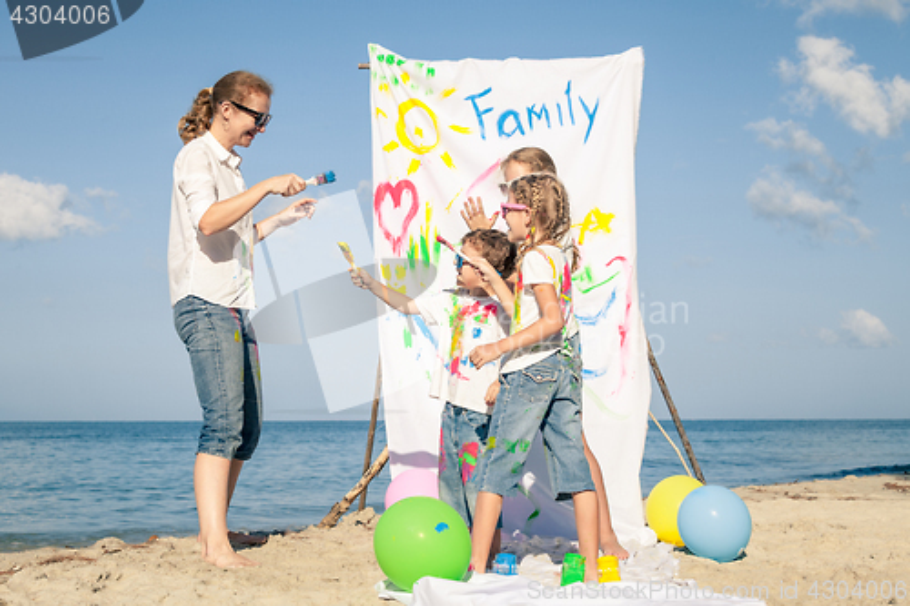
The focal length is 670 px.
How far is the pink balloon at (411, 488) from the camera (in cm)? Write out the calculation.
Edge pixels: (385, 492), (437, 480)
Actual size ≈ 27.1 cm
Size in the image = √((437 − 385)² + (492 − 480)²) = 53 px
Distance = focal length × actual size ÷ size in the image = 670 × 27.1 ÷ 53 = 342.6 cm
